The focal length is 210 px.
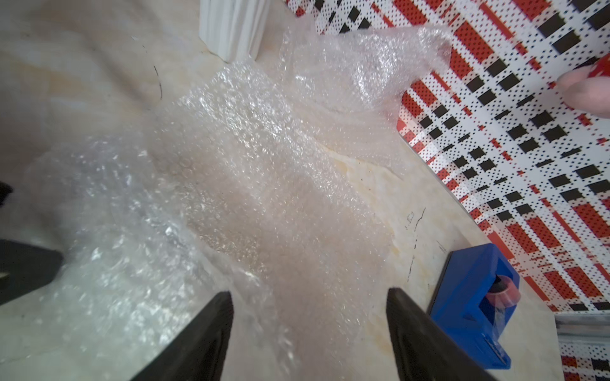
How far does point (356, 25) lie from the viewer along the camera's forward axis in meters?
0.445

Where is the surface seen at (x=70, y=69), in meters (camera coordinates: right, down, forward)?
(-0.229, -0.106, 0.206)

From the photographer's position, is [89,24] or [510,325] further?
[510,325]

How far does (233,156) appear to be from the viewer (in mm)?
249

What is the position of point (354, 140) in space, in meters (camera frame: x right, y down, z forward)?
(0.081, -0.076, 0.371)

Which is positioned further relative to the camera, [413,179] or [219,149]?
[413,179]

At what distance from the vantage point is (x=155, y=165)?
0.206 m

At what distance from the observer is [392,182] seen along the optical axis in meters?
0.374

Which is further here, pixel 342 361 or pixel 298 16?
pixel 298 16

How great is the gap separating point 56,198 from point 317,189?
24.1 centimetres

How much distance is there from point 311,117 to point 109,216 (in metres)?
0.273

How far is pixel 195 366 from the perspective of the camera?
68 millimetres

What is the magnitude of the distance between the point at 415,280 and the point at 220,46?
0.403 metres

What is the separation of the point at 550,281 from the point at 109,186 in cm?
75.8

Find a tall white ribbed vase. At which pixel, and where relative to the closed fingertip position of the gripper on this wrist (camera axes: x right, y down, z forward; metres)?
(234, 26), offset (-0.091, -0.238, 0.171)

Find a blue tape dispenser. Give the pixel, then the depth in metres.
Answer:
(472,297), 0.261 metres

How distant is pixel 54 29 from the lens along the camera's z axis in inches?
8.42

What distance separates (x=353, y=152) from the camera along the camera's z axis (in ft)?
1.171

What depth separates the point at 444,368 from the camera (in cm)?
5.9
